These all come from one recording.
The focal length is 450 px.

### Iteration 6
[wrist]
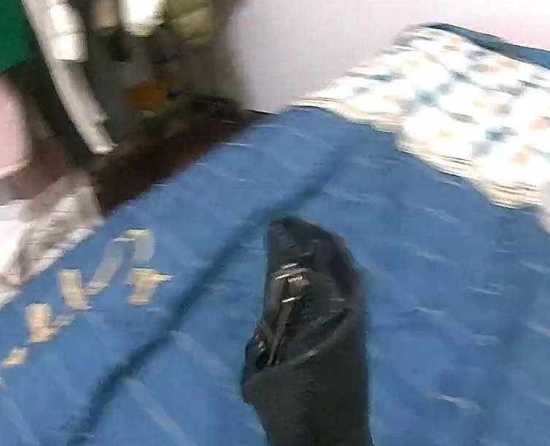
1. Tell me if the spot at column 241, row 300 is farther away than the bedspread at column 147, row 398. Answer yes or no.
yes
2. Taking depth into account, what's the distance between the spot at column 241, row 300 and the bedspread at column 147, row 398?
12.6 centimetres
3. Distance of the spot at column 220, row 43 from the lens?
168.3 centimetres

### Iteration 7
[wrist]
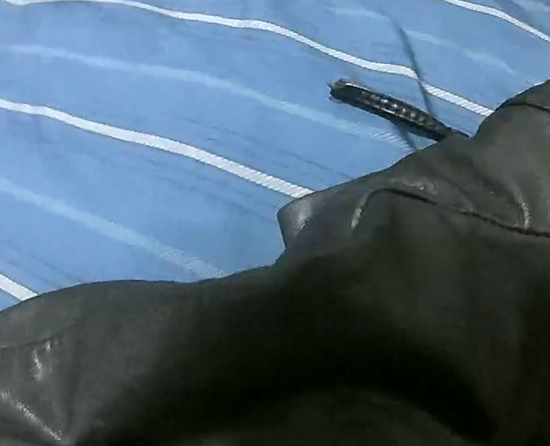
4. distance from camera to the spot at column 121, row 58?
19.9 centimetres
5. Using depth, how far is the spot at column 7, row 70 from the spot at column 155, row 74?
9.5 centimetres
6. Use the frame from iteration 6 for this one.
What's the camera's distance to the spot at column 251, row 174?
55.8 centimetres
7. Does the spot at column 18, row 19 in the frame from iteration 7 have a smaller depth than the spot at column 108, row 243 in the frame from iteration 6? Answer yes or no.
yes
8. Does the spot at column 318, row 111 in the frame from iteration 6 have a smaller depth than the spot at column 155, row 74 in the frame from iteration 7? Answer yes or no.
no
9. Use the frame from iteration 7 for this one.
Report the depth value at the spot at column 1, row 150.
18.4 centimetres
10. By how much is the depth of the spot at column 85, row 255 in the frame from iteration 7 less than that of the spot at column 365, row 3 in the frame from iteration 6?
104.4 centimetres
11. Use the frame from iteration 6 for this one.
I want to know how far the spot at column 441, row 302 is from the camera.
37.9 centimetres
